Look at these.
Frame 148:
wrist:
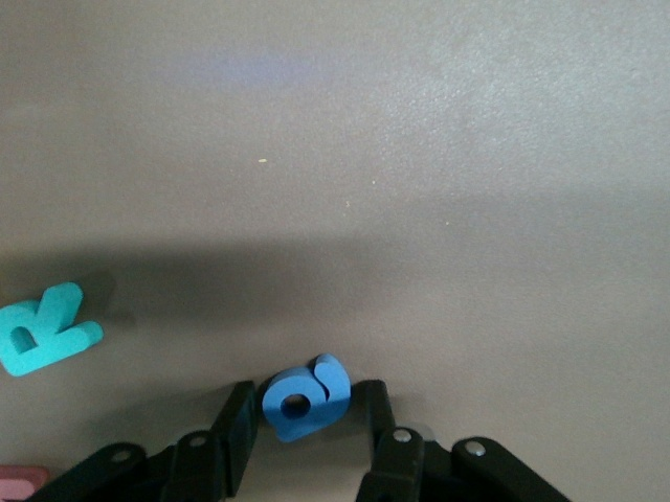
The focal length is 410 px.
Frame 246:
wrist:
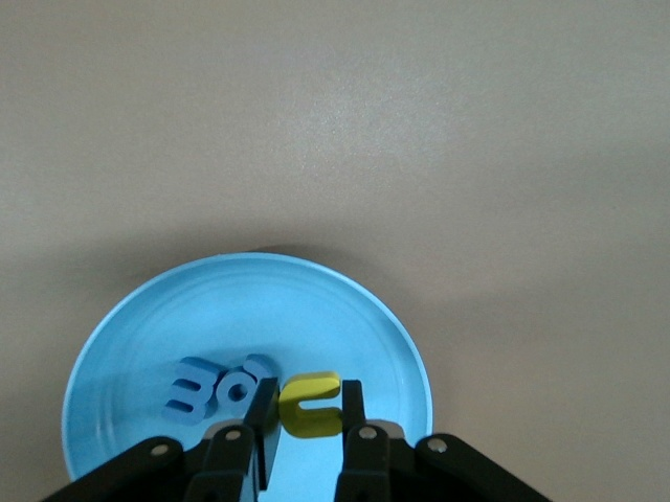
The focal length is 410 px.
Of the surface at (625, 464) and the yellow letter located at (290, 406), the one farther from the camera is the surface at (625, 464).
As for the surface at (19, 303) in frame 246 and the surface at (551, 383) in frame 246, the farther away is the surface at (551, 383) in frame 246.
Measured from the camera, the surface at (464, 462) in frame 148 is 10.2 cm away.
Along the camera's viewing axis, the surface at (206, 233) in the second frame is 22.6 cm out.
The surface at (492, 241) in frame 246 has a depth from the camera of 24.2 cm.
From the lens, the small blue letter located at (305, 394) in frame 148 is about 14.9 cm away.
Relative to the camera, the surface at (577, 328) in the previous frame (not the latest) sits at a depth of 15.1 cm.
